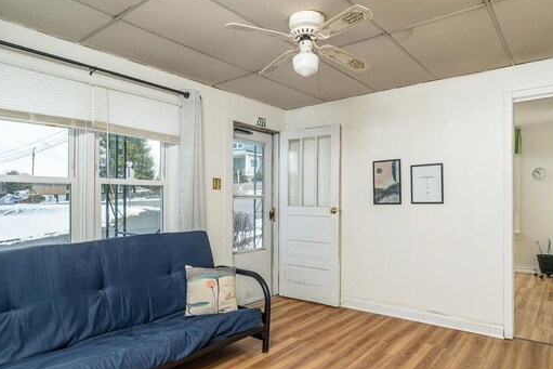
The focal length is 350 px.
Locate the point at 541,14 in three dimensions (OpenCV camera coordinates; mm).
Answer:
(1741, -1114, 2266)

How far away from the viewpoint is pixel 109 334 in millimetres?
2394

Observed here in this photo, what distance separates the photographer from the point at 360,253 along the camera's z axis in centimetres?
409

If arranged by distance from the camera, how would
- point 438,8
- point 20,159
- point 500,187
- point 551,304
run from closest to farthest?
point 438,8 < point 20,159 < point 500,187 < point 551,304

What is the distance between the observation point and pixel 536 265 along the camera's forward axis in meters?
5.79

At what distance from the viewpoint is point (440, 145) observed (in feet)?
11.7

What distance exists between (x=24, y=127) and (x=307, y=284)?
3.30 meters

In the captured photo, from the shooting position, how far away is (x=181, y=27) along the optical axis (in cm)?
256

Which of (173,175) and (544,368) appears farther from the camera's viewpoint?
(173,175)

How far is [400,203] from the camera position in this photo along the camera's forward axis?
3.80m

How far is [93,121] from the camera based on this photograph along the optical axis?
2.87 metres

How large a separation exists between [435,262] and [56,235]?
3.45 metres

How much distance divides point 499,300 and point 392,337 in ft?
3.42

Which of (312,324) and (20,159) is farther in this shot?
(312,324)

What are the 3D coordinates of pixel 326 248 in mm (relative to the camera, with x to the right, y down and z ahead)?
(613, 785, 4275)

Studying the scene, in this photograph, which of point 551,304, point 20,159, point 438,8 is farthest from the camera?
point 551,304

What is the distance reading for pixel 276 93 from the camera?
408 centimetres

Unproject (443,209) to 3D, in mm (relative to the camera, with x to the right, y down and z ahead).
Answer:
(1699, 255, 3518)

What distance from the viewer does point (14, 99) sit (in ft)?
8.17

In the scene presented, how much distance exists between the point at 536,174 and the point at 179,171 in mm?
5878

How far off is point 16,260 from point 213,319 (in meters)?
1.31

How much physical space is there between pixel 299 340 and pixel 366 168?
80.0 inches
